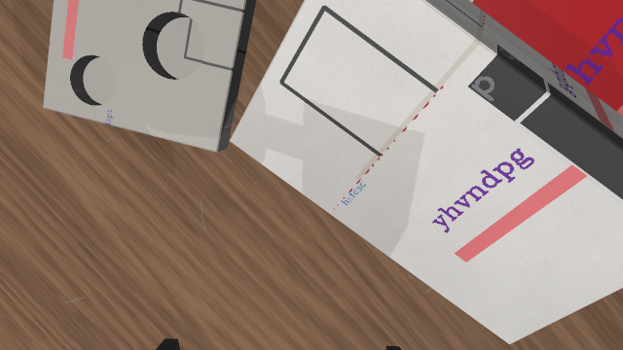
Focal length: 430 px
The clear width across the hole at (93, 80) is 19 mm.
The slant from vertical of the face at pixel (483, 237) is 64°.
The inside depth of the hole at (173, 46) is 12 mm.
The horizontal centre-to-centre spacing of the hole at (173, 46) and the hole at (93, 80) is 35 mm.
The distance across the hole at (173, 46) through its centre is 24 mm.
